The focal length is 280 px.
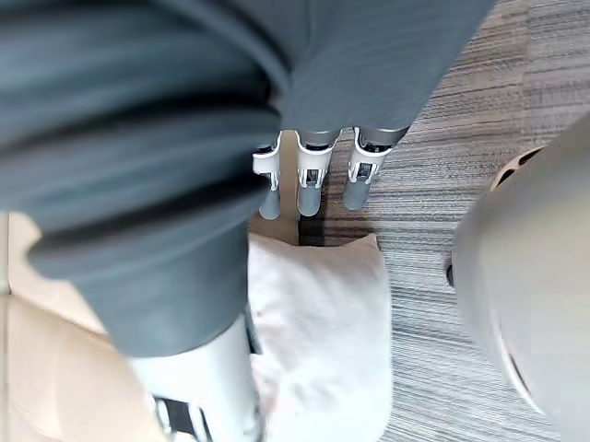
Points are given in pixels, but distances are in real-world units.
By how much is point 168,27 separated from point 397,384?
697mm

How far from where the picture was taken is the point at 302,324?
356 mm

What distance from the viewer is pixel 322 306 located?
375 millimetres

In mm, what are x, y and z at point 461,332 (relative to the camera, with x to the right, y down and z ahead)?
(333, 191, 531)

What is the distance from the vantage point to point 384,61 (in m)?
0.065

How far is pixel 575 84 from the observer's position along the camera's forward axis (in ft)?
1.448

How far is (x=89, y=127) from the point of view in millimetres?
39

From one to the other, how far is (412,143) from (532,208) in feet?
1.514

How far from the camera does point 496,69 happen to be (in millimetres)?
494

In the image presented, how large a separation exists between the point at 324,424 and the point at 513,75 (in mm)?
643

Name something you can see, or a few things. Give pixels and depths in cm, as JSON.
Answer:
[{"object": "white cushion", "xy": [323, 321], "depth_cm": 36.9}]

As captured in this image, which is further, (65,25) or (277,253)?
(277,253)

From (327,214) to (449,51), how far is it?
0.588 m

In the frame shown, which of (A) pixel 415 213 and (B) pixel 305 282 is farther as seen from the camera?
(A) pixel 415 213

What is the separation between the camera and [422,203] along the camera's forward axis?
55.6cm

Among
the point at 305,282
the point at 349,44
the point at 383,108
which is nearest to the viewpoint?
the point at 349,44

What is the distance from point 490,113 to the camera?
0.499m

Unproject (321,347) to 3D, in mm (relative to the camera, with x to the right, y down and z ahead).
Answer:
(44, 149, 360)
